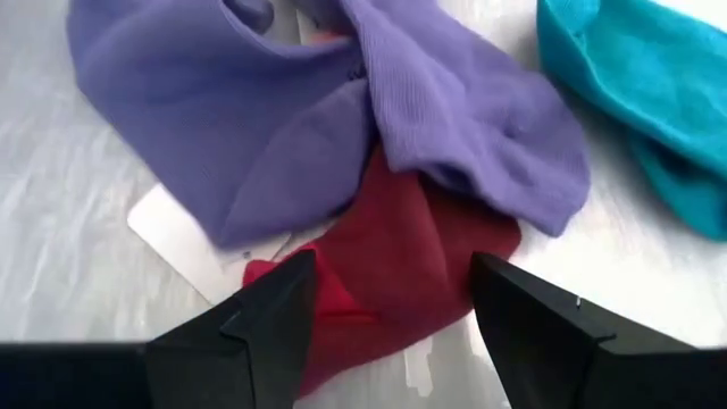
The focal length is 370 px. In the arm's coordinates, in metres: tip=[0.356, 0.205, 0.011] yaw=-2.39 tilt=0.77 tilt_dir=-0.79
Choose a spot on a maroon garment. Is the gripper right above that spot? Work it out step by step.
Maroon garment: at (392, 267)
Going straight down, the gripper lands at: (398, 265)
Error right in the picture ≈ -0.002 m
Error up in the picture ≈ -0.002 m
Picture right, in the arm's axes = (cos(yaw), sin(yaw)) = (cos(-2.39), sin(-2.39)) = (-0.731, -0.683)
Picture up, in the arm's axes = (-sin(yaw), cos(yaw)) = (0.683, -0.731)
Move = error right * picture right + error up * picture up = -0.002 * (-0.731, -0.683) + (-0.002) * (0.683, -0.731) = (0.000, 0.003) m
Goal = tip + move = (0.356, 0.205) + (0.000, 0.003) = (0.356, 0.208) m
Length of the move = sqrt(0.000^2 + 0.003^2) = 0.003 m
Lined up (within 0.02 m)? 0.003 < 0.02, so yes
